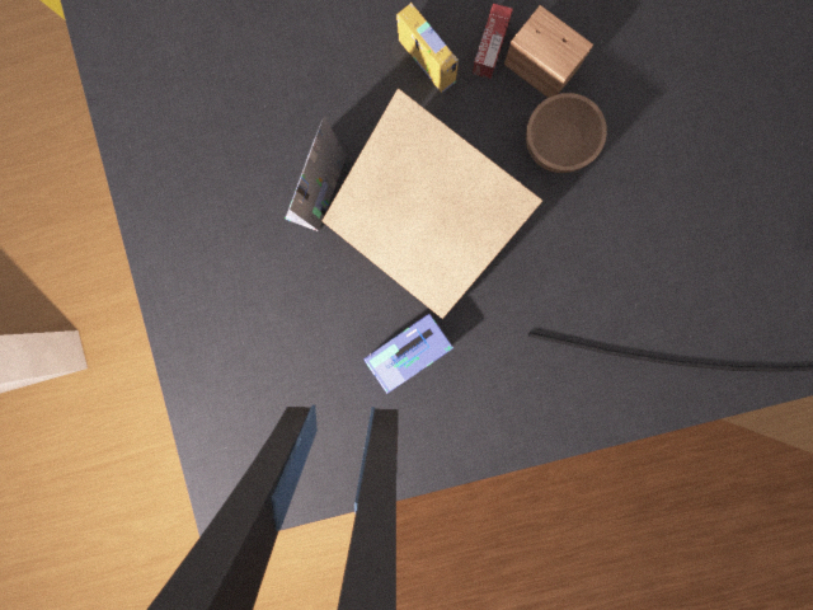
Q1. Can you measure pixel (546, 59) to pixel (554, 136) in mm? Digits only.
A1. 71

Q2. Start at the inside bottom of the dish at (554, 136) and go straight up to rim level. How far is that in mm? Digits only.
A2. 23

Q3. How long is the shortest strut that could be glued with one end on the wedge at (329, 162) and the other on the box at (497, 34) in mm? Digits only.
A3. 162

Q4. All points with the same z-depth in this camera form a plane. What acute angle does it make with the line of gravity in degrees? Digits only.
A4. 87

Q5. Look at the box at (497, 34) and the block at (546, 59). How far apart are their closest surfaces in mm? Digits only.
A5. 9

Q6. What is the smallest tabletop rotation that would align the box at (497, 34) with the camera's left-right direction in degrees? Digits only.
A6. 72

